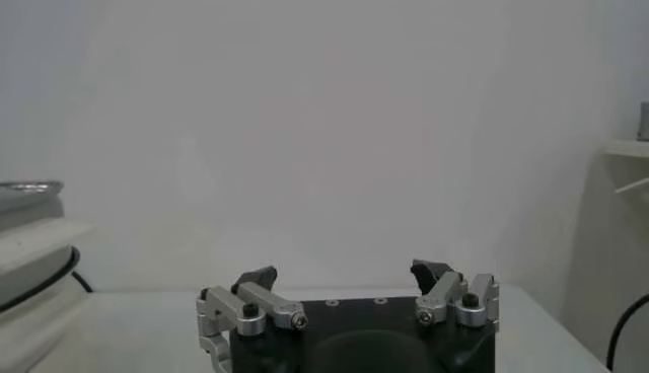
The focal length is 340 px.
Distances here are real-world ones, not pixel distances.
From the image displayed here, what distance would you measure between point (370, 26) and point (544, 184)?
0.344 metres

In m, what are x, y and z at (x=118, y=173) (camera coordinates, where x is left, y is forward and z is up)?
(0.336, 0.534, 0.027)

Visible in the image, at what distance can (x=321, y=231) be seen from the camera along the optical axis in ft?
1.760

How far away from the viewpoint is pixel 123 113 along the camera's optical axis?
0.512 metres

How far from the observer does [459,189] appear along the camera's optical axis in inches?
19.98

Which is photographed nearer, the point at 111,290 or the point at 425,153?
the point at 425,153

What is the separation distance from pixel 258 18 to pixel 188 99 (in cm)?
15.6

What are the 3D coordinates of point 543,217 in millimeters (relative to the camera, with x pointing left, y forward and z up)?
(-328, 510, -41)

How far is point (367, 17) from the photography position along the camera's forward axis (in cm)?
46.0

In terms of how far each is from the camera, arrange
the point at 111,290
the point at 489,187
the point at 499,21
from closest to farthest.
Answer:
the point at 499,21, the point at 489,187, the point at 111,290

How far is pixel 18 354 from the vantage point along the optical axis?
218 millimetres

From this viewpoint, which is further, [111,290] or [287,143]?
[111,290]

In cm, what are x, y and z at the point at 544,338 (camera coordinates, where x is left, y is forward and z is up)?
(-25.9, 40.0, -17.7)

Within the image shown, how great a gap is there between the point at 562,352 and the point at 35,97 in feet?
2.615

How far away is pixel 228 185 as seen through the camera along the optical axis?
52.8cm

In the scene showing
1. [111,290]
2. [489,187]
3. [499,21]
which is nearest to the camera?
[499,21]

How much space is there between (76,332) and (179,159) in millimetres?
282

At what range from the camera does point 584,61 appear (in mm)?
457

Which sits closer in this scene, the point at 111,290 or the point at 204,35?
the point at 204,35

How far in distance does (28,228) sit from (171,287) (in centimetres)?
35.7

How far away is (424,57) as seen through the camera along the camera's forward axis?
0.467m

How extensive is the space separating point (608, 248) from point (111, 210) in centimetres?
78.8

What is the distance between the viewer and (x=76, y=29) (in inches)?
19.26
